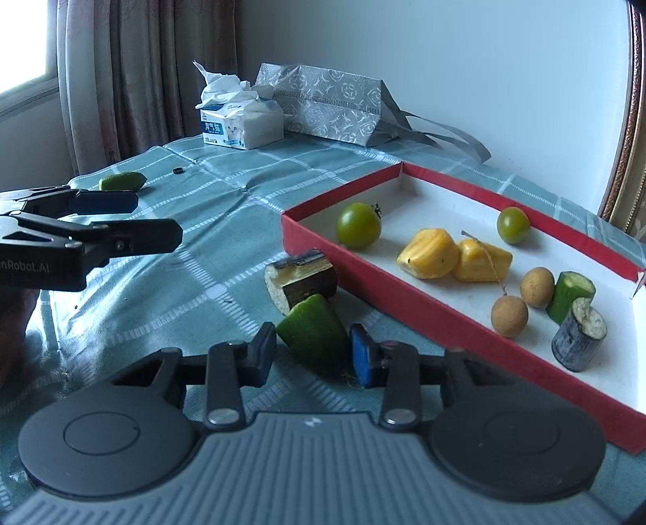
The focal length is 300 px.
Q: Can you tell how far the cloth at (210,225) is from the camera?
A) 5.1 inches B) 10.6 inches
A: B
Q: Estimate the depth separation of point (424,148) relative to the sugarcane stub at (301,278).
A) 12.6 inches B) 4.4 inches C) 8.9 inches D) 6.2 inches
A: A
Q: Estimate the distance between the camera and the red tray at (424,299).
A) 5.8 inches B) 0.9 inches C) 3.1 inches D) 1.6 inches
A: A
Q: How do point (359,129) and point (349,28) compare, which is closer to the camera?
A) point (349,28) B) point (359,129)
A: B
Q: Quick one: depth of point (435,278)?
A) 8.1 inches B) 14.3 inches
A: A
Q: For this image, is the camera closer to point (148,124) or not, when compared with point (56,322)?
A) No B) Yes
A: A
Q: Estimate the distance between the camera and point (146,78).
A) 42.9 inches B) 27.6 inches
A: B
